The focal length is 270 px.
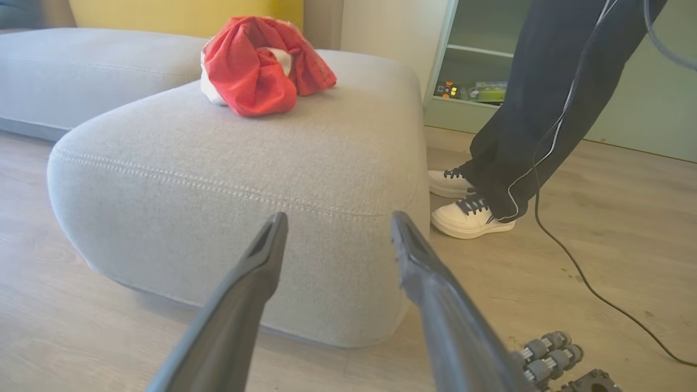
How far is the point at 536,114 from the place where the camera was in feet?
1.901

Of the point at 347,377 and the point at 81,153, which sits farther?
the point at 347,377

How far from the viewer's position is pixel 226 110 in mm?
413

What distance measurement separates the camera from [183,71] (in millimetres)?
717

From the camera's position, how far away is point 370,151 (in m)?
0.367

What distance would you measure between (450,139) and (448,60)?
1.421 feet

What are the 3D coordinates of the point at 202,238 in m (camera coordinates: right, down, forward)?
(-0.177, 0.061, 0.326)

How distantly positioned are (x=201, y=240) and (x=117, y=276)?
23.3 cm

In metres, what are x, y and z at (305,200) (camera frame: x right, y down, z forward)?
(-0.046, 0.013, 0.299)

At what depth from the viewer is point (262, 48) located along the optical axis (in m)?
0.406

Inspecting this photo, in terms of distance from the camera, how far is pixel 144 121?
1.255 ft

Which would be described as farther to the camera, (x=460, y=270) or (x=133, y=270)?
(x=460, y=270)

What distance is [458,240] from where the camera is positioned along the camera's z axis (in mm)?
786

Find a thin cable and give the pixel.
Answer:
[578,268]

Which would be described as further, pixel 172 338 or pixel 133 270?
pixel 172 338

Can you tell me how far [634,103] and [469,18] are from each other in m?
1.068

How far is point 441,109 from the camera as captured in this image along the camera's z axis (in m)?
1.497

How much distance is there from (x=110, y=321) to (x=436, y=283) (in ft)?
2.189
